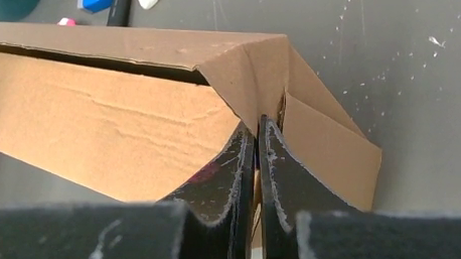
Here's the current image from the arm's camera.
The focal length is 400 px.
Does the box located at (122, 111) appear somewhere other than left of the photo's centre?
no
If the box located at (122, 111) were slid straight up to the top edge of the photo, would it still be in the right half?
no
